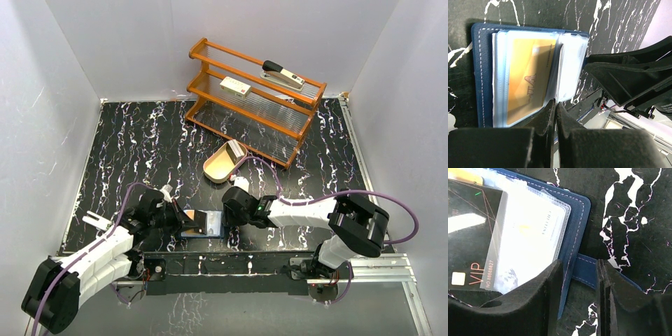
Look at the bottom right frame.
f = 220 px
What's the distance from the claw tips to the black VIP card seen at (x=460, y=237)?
3.6 inches
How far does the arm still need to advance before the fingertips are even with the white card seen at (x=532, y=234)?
0.9 inches
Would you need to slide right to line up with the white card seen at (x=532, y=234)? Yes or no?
No
